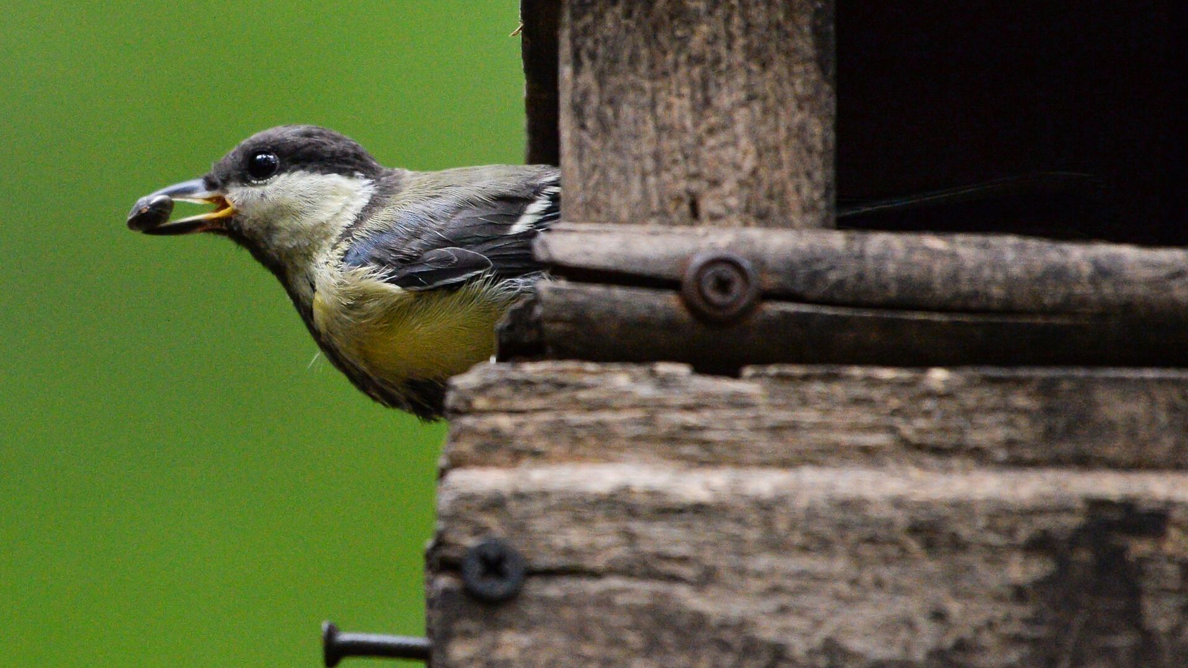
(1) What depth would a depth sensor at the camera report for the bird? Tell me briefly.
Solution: About 25.7 centimeters.
